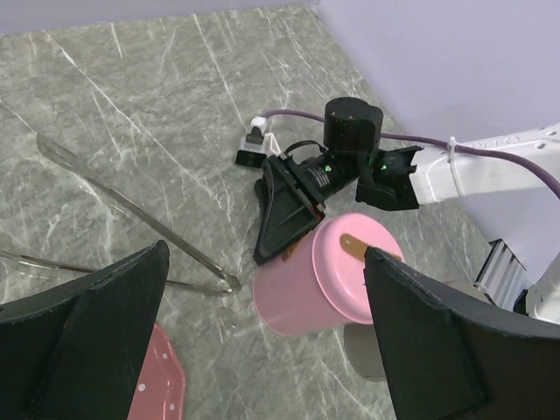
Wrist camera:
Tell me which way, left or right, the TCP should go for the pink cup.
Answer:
right
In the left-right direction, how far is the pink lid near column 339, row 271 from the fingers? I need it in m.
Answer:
0.059 m to the right
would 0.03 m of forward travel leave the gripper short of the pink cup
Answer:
yes
